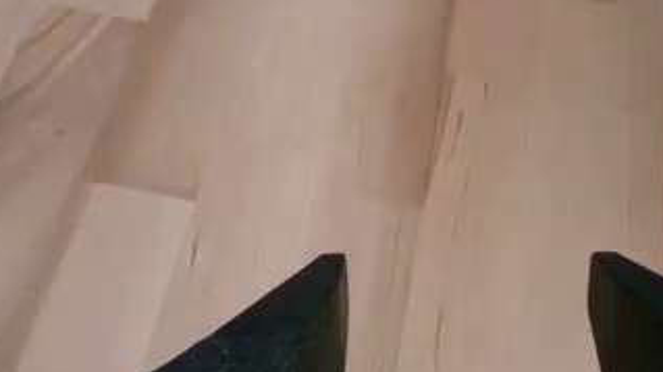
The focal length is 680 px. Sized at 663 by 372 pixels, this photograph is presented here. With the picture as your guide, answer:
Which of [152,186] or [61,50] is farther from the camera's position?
[61,50]

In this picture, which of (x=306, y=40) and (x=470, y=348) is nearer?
(x=470, y=348)

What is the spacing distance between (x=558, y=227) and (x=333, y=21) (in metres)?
0.142

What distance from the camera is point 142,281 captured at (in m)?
0.268

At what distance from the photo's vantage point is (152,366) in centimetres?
25.6

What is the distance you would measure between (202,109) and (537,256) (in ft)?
0.516

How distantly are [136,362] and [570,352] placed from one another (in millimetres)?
168

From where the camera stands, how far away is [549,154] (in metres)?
0.302

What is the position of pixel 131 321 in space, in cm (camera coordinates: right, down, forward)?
(-7.3, 5.0, 26.2)

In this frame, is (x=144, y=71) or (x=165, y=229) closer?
(x=165, y=229)

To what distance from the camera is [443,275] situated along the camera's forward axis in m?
0.277

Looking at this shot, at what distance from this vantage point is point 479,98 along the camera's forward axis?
1.020 feet

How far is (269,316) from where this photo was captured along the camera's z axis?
8.2cm

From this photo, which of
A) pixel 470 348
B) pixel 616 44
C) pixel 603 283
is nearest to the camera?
pixel 603 283

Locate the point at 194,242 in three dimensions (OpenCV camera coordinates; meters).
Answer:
(-0.053, 0.022, 0.275)

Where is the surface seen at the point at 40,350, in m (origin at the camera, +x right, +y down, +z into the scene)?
(-0.102, 0.058, 0.256)

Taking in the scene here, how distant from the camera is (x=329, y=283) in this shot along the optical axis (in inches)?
3.64

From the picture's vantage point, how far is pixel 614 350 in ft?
0.305

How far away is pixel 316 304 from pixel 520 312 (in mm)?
207

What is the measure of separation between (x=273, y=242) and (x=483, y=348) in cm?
9.4

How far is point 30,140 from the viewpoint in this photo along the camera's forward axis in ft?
0.944

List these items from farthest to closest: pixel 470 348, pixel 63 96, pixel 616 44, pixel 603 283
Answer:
pixel 616 44
pixel 63 96
pixel 470 348
pixel 603 283

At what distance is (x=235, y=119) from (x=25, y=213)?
3.48 inches
